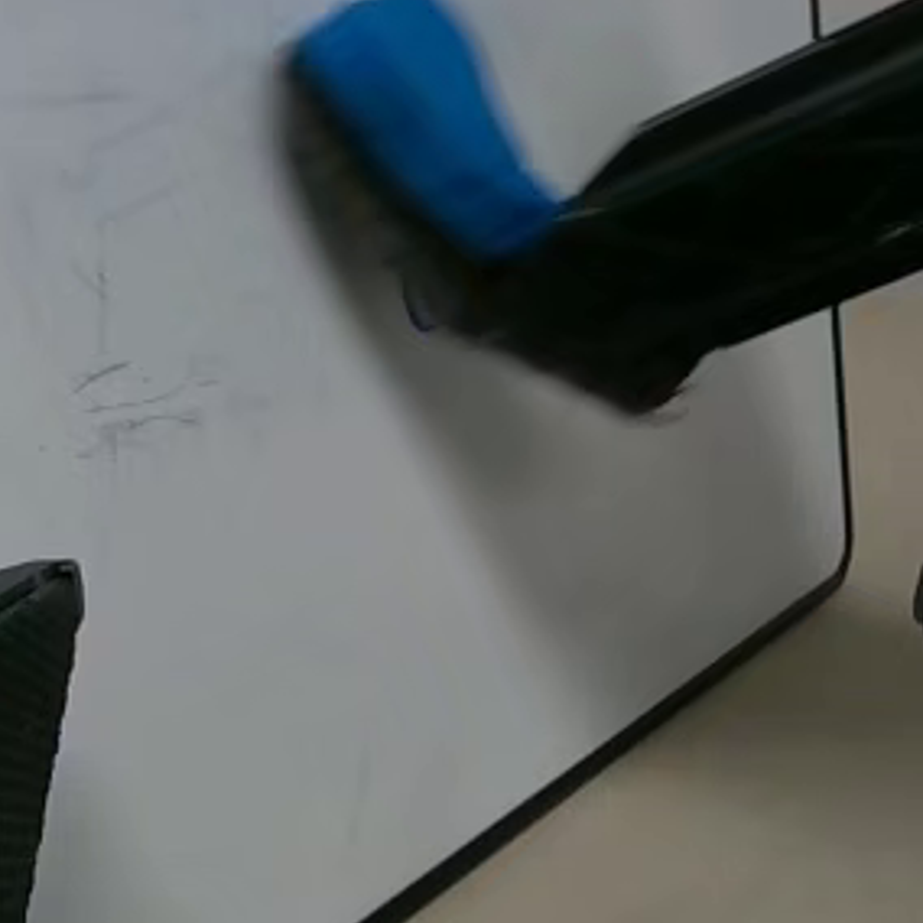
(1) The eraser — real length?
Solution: It comes to about 0.038 meters.
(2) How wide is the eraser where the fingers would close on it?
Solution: Best guess: 0.019 meters.
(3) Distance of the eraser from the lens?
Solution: Depth: 0.159 meters.
